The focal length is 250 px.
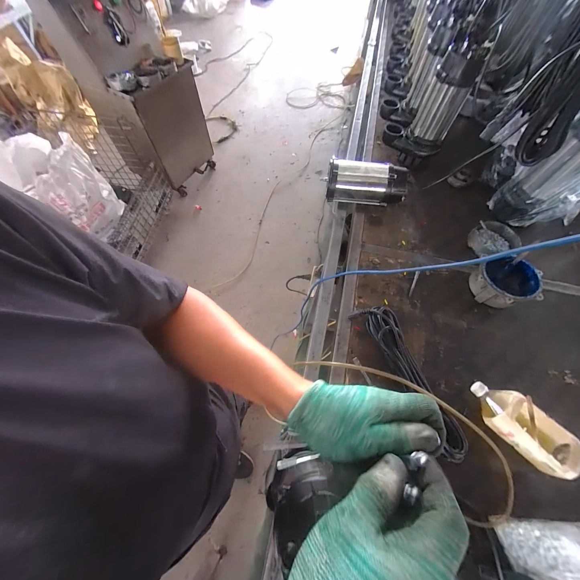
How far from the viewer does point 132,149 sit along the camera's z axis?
62.13 inches

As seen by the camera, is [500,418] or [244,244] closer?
[500,418]

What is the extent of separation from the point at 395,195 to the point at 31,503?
0.960 m

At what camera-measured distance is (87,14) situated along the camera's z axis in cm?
124.4

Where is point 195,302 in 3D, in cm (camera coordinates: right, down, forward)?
(-13.0, 1.7, 33.8)

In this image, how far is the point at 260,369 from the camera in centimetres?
27.2

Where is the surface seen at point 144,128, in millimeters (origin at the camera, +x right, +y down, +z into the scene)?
(-900, -1002, 1526)

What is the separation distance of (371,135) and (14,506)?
1350 mm

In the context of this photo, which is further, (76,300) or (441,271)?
(441,271)

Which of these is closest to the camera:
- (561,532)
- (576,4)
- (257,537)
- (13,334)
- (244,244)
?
(13,334)

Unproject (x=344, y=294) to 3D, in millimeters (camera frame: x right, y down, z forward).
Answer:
(161, 14, 727)

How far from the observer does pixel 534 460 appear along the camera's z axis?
1.737 ft

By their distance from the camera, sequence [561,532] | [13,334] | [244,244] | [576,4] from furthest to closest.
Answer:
[244,244] > [576,4] > [561,532] > [13,334]

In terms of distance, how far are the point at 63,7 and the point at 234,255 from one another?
1470mm

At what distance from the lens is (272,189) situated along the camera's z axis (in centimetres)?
210.1

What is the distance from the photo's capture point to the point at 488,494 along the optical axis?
1.726 feet

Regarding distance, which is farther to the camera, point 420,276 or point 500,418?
point 420,276

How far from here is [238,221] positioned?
1.904 meters

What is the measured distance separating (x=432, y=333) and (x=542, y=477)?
365 mm

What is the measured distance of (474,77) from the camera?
724 millimetres

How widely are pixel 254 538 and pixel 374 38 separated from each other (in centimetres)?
283.5

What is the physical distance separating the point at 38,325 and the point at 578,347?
110.0 centimetres

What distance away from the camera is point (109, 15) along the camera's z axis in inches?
53.19
